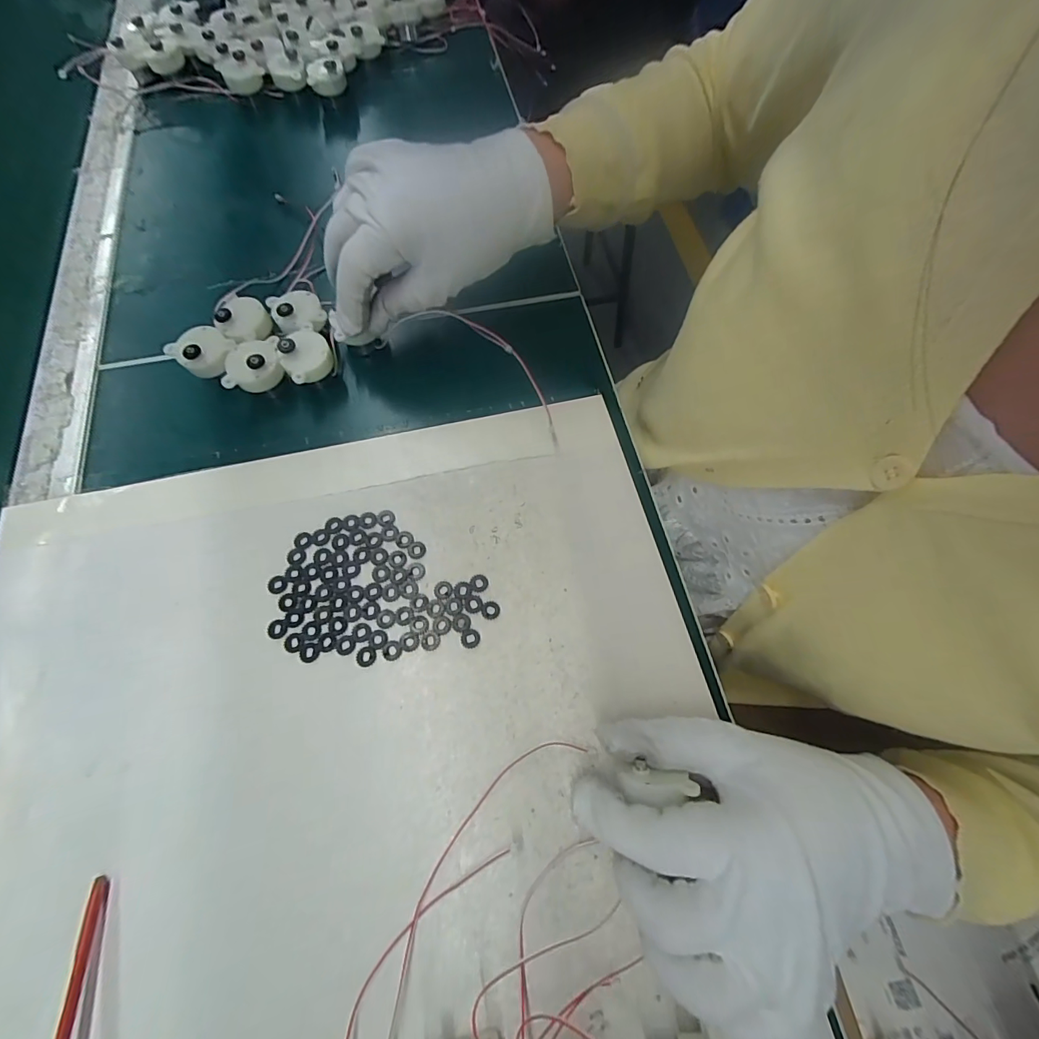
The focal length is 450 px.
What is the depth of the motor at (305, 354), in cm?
29.0
